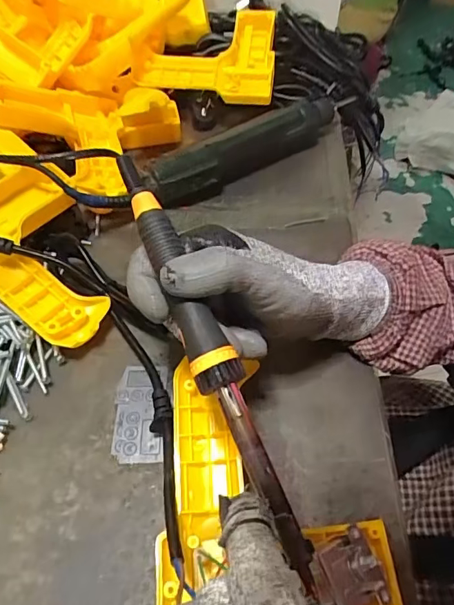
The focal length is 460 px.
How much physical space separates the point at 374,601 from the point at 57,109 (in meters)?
0.485

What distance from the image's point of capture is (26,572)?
256mm

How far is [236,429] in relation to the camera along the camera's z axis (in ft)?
0.721

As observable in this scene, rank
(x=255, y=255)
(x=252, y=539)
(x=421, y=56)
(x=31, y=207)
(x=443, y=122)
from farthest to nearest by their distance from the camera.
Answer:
(x=421, y=56) → (x=443, y=122) → (x=31, y=207) → (x=255, y=255) → (x=252, y=539)

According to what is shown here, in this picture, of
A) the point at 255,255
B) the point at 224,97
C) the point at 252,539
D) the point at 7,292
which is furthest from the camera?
the point at 224,97

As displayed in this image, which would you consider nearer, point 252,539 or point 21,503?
point 252,539

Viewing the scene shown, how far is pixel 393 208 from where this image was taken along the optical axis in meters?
1.486

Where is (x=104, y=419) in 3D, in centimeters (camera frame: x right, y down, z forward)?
(-8.2, 7.9, 31.0)

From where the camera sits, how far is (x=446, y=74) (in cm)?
181.2

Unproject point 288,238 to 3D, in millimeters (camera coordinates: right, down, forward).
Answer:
(54, -57, 405)

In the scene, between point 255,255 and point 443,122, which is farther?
point 443,122

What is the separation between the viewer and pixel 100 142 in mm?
453

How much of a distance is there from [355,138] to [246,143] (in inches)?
7.32

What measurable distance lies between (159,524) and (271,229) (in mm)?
251

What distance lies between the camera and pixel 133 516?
27.3 centimetres

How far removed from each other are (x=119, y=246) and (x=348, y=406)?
229 millimetres

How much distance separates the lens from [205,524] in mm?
254

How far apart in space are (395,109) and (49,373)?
183.5 centimetres

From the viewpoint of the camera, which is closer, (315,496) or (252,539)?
(252,539)

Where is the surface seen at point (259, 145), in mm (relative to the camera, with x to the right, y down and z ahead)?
(32, -154, 449)

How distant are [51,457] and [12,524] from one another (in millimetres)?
42

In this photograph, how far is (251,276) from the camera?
9.12 inches

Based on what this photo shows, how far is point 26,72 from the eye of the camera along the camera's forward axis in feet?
1.546
